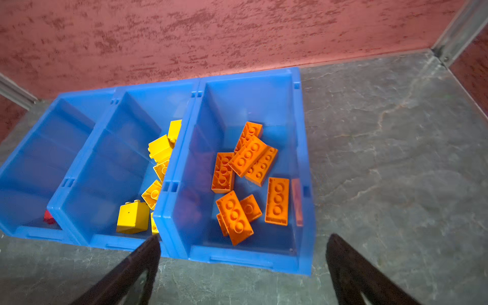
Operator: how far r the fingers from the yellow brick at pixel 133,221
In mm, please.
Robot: 245 millimeters
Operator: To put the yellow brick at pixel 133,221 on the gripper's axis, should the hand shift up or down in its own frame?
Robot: down
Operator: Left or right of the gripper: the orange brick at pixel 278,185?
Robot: right
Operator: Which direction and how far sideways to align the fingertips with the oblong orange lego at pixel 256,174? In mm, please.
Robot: right by 28 millimeters
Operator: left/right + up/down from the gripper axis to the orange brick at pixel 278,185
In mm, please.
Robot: right by 62 millimeters, then down by 85 millimeters
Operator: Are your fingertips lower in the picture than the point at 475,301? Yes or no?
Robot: no
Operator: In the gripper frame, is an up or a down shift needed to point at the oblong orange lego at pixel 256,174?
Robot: down
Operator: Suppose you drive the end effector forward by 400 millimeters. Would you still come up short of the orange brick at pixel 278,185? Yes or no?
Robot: no
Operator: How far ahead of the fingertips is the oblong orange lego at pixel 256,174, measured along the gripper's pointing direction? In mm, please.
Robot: 167 millimeters
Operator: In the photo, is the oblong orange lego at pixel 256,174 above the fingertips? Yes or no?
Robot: yes
